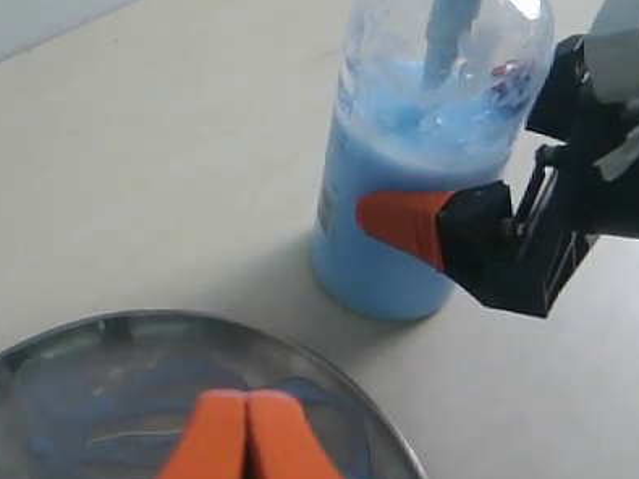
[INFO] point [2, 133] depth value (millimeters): 510
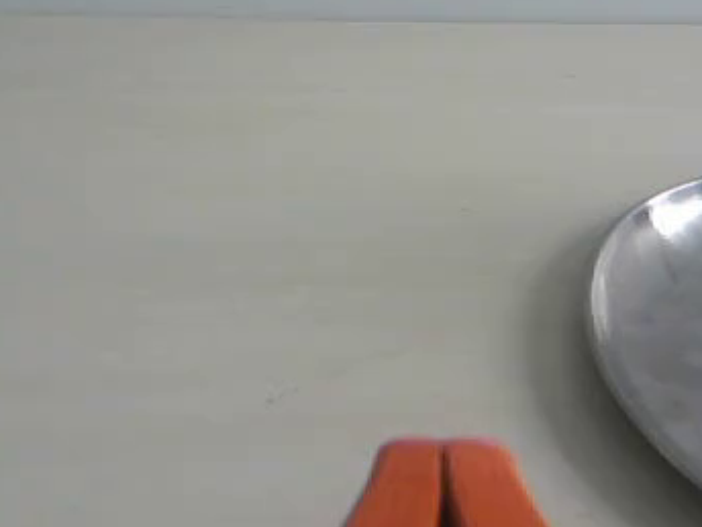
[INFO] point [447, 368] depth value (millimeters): 382
